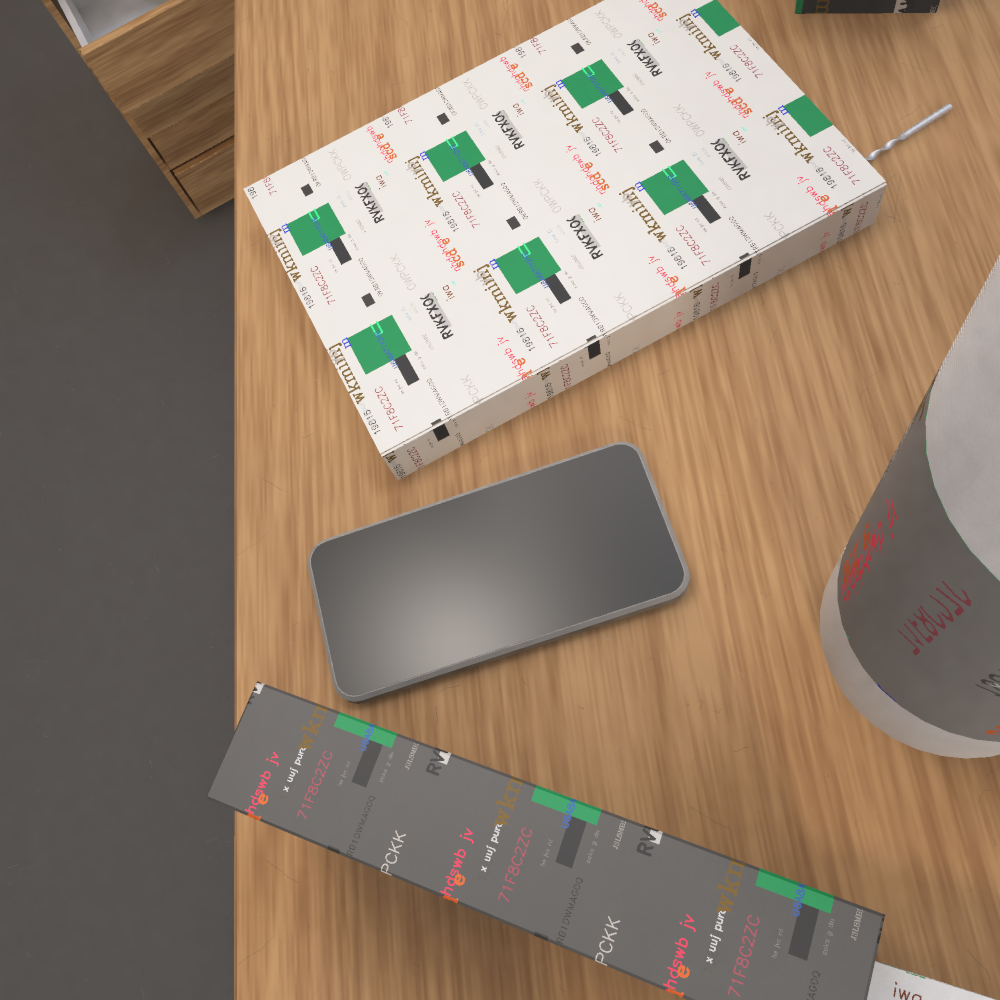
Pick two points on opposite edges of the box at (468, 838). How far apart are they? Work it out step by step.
True span ≈ 17.9 cm
Edge pixels: (227, 749), (868, 987)
Span in pixels = √((868 − 227)² + (987 − 749)²) = 684 px
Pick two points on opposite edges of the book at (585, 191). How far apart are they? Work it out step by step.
True span ≈ 23.1 cm
Edge pixels: (319, 335), (791, 80)
Span in pixels = √((791 − 319)² + (335 − 80)²) = 536 px
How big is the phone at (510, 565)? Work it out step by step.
True span ≈ 14.1 cm
Edge pixels: (321, 629), (666, 514)
Span in pixels = √((666 − 321)² + (629 − 514)²) = 364 px
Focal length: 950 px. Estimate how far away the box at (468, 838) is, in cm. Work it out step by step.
Distance = focal length × true span / span in pixels = 950 × 17.9 / 684 = 24.9 cm
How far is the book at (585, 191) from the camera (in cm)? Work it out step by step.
Distance = focal length × true span / span in pixels = 950 × 23.1 / 536 = 40.9 cm
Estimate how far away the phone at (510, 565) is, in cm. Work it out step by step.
Distance = focal length × true span / span in pixels = 950 × 14.1 / 364 = 36.8 cm
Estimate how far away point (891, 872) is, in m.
0.312
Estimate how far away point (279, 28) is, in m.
0.509
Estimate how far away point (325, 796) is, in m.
0.265
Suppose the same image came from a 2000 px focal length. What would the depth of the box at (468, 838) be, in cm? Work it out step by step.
Distance = focal length × true span / span in pixels = 2000 × 17.9 / 684 = 52.3 cm
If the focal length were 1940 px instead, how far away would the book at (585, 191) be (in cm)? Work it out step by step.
Distance = focal length × true span / span in pixels = 1940 × 23.1 / 536 = 83.6 cm
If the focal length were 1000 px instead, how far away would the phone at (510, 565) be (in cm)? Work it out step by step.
Distance = focal length × true span / span in pixels = 1000 × 14.1 / 364 = 38.7 cm
